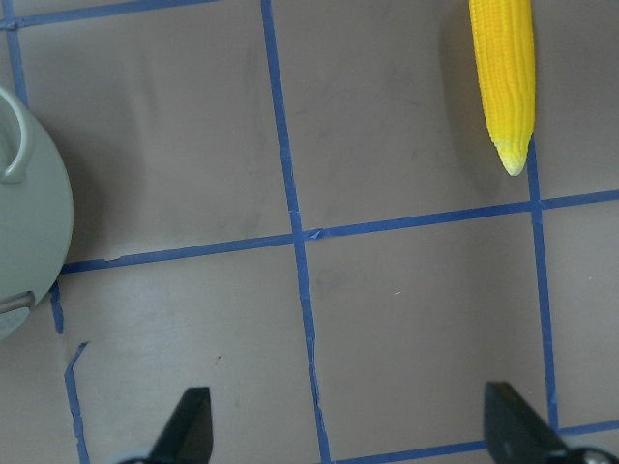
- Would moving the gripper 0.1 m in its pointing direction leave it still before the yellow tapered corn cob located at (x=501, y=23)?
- Yes.
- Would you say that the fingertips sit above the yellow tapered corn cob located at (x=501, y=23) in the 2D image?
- No.
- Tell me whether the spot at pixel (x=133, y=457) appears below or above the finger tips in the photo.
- Below.
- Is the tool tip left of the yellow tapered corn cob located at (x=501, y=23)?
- Yes.
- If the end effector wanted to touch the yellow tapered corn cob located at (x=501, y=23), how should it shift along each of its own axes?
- Right: 0.150 m / up: 0.215 m / forward: 0.252 m.
